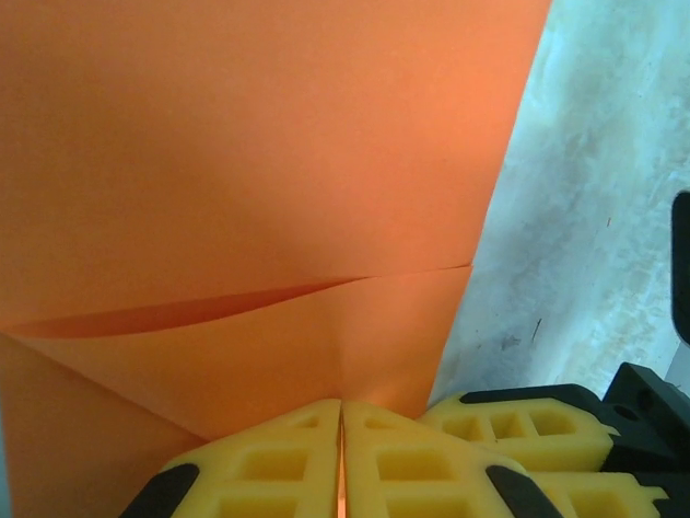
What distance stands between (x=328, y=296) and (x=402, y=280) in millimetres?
21

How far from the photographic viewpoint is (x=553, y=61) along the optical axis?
0.111m

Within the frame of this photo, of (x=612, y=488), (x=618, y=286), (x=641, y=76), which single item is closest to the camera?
(x=612, y=488)

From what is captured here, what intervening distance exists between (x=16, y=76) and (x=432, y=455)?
75mm

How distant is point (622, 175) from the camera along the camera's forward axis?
0.567 feet

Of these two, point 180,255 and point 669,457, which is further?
point 669,457

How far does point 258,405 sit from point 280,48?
0.061 metres

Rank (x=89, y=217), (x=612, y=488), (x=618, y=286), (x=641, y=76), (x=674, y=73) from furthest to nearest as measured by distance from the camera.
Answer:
(x=618, y=286)
(x=674, y=73)
(x=641, y=76)
(x=612, y=488)
(x=89, y=217)

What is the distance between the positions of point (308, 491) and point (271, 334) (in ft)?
0.090

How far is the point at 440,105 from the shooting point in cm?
8.6

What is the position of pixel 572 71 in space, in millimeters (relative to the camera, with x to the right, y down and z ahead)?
(63, -51, 119)

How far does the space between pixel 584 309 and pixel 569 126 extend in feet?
0.339

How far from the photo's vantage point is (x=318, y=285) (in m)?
0.080

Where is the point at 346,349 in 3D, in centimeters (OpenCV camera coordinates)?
(0.0, 1.9, 9.0)

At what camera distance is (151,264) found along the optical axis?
59 millimetres

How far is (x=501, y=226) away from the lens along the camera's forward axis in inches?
4.74

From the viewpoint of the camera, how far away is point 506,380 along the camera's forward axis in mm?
163

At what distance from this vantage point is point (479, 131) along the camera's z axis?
0.096 metres

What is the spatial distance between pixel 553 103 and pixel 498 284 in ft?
0.174

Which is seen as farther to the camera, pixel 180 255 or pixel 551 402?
pixel 551 402

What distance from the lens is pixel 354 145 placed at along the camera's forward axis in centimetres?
7.5

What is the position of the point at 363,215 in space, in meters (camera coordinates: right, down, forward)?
(0.003, -0.008, 0.081)
